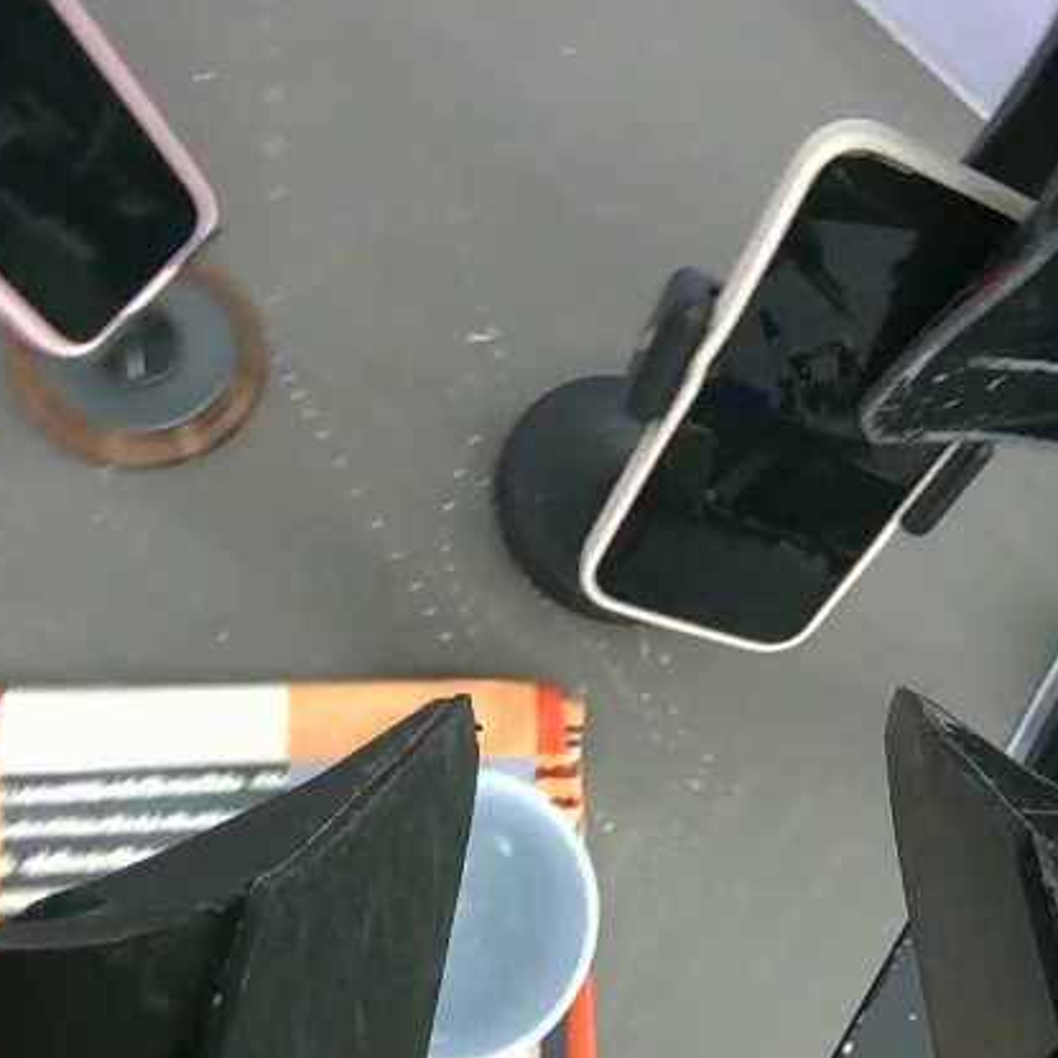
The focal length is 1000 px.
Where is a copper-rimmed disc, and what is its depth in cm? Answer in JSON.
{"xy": [179, 414], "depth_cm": 38.4}
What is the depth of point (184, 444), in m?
0.384
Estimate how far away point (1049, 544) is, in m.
0.519
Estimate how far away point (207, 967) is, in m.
0.067
